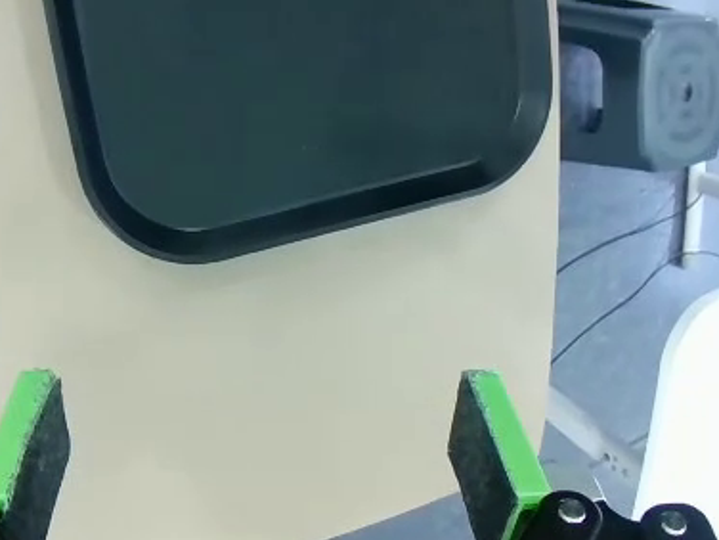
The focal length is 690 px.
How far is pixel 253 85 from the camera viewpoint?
0.331 meters

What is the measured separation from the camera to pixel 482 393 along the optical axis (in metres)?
0.131

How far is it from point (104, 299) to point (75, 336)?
0.026m

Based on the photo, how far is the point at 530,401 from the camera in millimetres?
490

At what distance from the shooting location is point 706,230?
1.801 metres

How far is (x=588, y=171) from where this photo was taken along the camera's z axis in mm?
1554

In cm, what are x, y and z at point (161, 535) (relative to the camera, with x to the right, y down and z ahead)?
(-12.2, 17.0, 40.5)

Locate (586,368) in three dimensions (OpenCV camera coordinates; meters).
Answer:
(0.608, 0.263, 1.774)

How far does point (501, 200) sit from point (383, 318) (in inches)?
4.06

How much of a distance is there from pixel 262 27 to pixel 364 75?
0.198ft

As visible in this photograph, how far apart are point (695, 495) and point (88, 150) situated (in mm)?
703

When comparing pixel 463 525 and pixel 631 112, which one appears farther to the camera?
pixel 463 525

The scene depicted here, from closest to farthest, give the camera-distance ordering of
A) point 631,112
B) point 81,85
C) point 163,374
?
point 81,85 < point 163,374 < point 631,112

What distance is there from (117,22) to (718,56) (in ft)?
3.684

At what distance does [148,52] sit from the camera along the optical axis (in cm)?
30.4

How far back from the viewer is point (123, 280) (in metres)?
0.342

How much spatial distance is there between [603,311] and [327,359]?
1478 mm

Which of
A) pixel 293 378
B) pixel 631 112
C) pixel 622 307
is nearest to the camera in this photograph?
pixel 293 378

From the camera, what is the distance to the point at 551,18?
390 millimetres

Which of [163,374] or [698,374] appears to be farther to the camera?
[698,374]

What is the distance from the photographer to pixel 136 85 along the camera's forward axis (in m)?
0.307

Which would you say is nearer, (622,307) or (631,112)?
(631,112)

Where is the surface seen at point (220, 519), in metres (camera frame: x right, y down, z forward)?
(-0.086, 0.161, 0.418)
